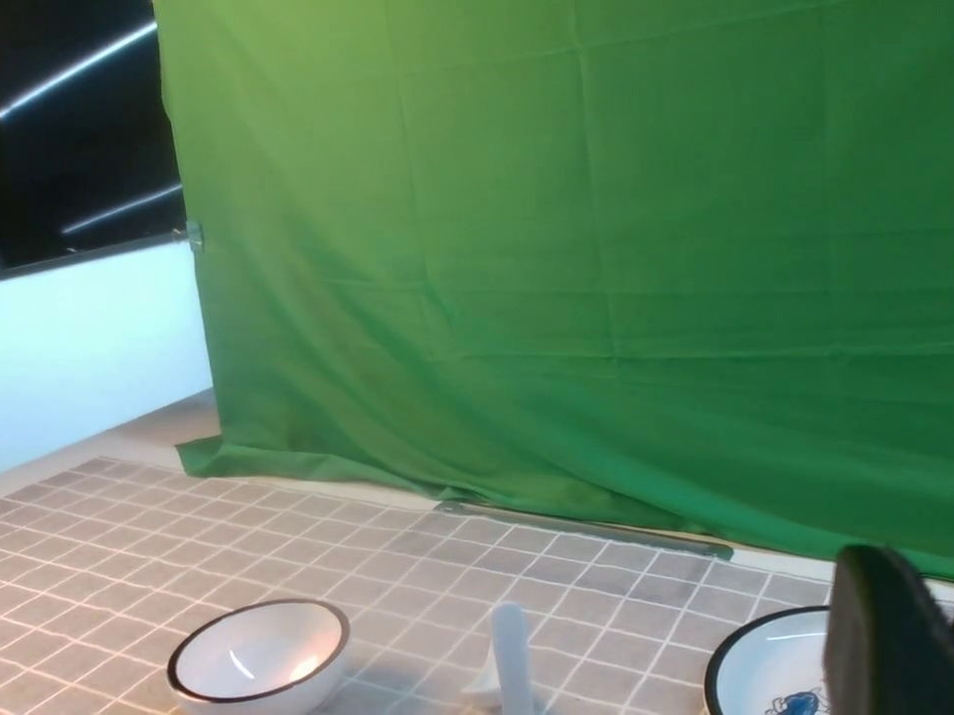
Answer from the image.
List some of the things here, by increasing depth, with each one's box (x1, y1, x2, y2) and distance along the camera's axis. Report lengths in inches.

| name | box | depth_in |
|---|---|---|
| white plastic object | [462, 603, 535, 715] | 23.1 |
| white plate | [705, 607, 831, 715] | 24.0 |
| white bowl | [167, 599, 350, 715] | 24.5 |

